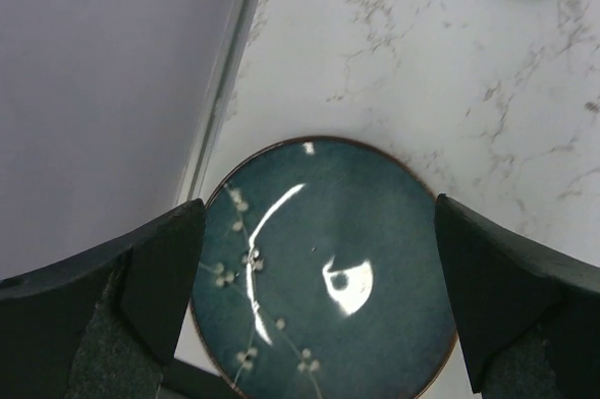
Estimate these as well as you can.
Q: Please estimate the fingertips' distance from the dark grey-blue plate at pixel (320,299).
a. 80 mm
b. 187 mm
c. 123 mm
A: b
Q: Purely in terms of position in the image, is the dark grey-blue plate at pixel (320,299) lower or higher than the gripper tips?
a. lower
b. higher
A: a
